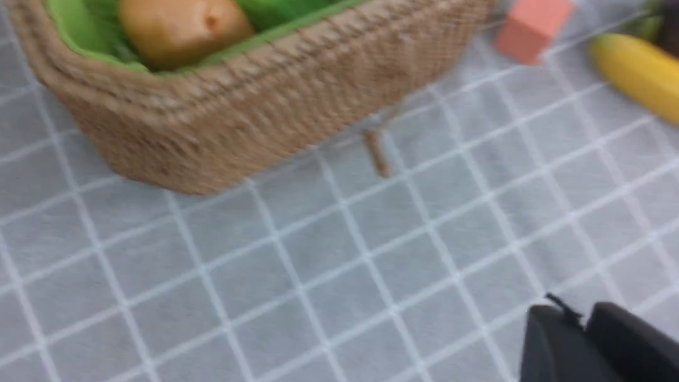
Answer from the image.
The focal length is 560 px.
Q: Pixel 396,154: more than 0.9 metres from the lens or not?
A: Nope.
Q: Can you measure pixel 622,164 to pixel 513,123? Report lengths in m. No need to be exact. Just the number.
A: 0.09
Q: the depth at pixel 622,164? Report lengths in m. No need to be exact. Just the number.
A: 0.42
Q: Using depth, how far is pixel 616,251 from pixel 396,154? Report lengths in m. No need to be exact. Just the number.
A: 0.17
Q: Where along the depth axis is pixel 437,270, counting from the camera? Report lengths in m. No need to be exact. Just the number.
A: 0.38
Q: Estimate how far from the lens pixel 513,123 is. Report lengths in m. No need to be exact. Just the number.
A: 0.42
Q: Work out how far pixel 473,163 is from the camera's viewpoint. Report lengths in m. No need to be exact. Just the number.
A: 0.40
